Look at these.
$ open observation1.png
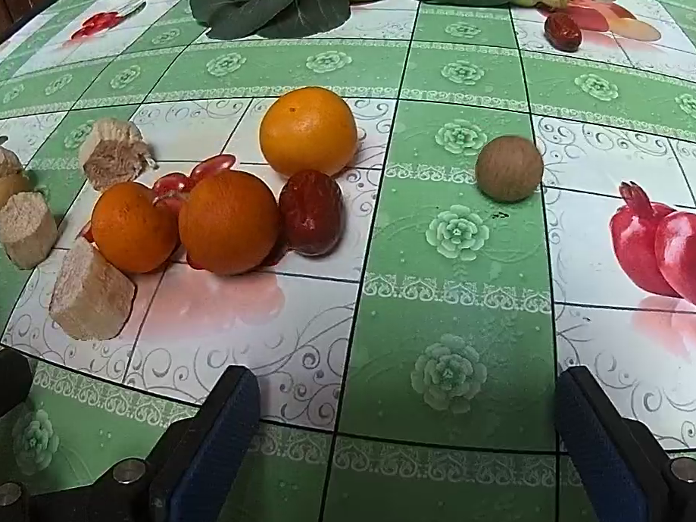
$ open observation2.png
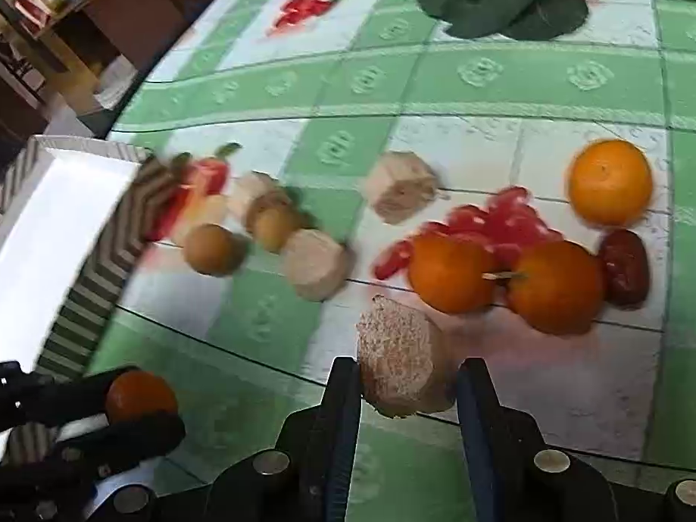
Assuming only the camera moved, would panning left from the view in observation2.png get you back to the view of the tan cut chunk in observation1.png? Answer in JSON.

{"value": "no"}

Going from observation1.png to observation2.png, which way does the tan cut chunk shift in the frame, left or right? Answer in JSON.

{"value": "right"}

